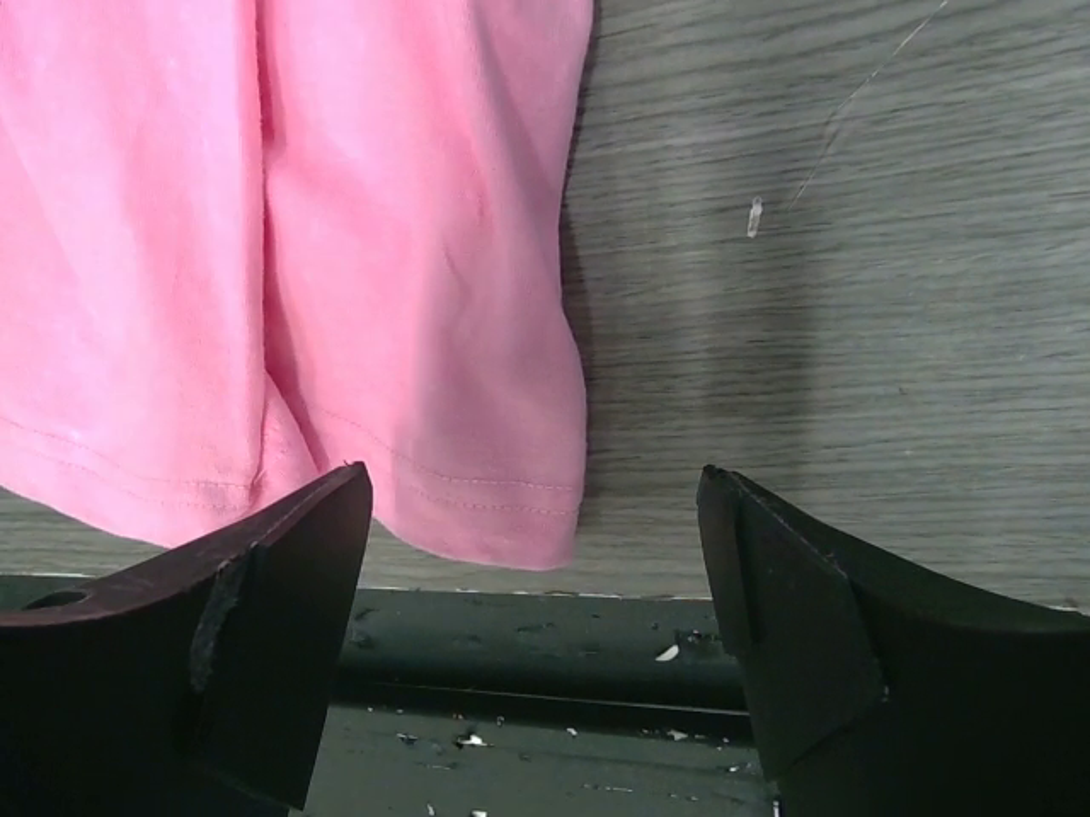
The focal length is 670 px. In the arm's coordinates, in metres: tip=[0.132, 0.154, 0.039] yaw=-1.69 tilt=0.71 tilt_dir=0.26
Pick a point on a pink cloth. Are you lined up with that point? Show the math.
Pink cloth: pixel (281, 208)
Going straight down, the gripper lands at: (548, 474)
Gap right in the picture ≈ -0.071 m
Gap up in the picture ≈ 0.061 m
Picture right, in the arm's axes = (cos(yaw), sin(yaw)) = (cos(-1.69), sin(-1.69)) = (-0.119, -0.993)
Picture up, in the arm's axes = (-sin(yaw), cos(yaw)) = (0.993, -0.119)
Move = gap right × picture right + gap up × picture up = -0.071 × (-0.119, -0.993) + 0.061 × (0.993, -0.119) = (0.069, 0.063) m
Target = tip + move = (0.132, 0.154) + (0.069, 0.063) = (0.201, 0.217) m
Distance to move = √(0.069² + 0.063²) = 0.093 m
Lined up (within 0.02 m)? 0.093 ≥ 0.02, so no
